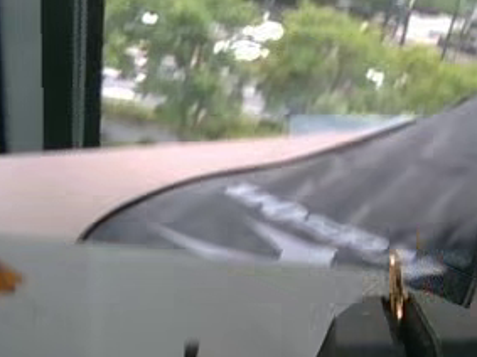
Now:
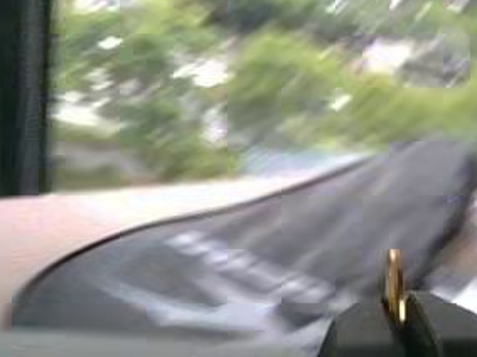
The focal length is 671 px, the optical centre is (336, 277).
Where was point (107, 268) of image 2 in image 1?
[162, 219]
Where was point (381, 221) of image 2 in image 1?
[438, 177]
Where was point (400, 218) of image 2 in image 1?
[453, 176]
